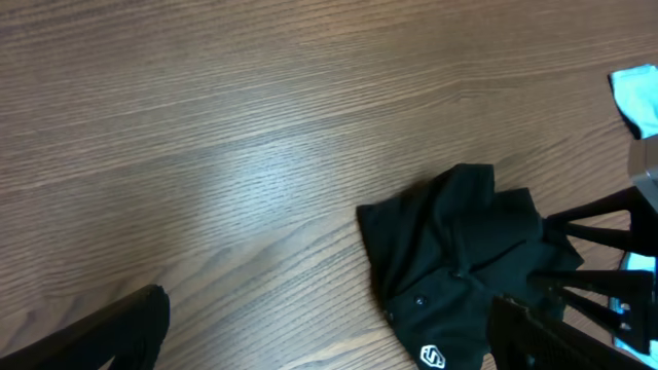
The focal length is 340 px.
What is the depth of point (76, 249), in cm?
26.1
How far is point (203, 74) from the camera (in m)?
0.303
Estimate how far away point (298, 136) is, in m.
0.326
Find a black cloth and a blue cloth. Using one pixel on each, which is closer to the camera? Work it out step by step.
Black cloth: pixel (455, 246), depth ≈ 29.2 cm
Blue cloth: pixel (633, 81), depth ≈ 48.6 cm
Compare the depths: 29.2 < 48.6
Closer to the camera: black cloth
